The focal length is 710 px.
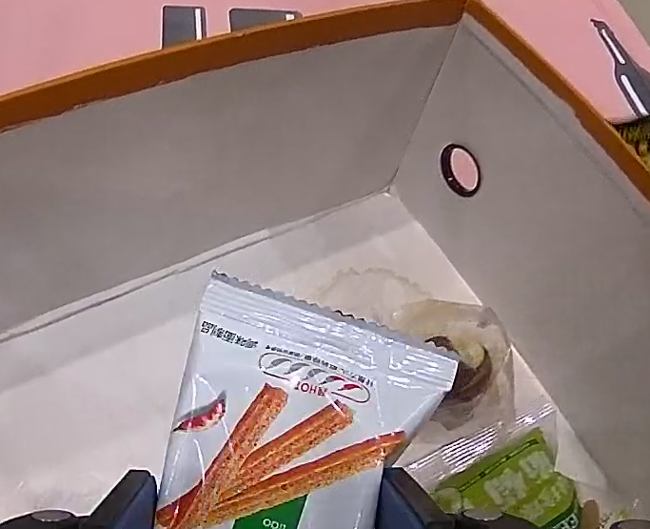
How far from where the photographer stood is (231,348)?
160 millimetres

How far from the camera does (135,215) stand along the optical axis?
0.246 m

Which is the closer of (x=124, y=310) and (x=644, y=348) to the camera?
(x=644, y=348)

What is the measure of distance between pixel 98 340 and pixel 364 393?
14.3cm

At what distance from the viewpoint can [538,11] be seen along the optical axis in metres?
0.486

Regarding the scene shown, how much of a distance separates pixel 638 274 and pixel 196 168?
6.26 inches

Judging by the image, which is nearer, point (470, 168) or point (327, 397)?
point (327, 397)

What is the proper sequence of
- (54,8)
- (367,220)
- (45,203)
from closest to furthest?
(45,203) → (367,220) → (54,8)

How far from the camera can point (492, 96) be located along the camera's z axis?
26.3 cm

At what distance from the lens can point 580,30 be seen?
1.588 feet

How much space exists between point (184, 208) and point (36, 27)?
7.57 inches

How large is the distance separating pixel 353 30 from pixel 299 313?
11.4 cm

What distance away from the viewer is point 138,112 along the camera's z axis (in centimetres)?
20.7

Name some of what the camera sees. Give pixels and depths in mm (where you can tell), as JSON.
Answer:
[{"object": "clear-wrapped brown snack", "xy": [459, 349]}, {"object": "orange box", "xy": [79, 91], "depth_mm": 186}]

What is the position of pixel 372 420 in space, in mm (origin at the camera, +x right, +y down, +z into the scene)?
(10, 34, 151)

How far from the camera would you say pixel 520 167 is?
0.266 meters

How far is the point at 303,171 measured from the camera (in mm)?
286

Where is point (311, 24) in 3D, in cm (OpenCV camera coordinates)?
(-0.3, -7.7, 21.9)
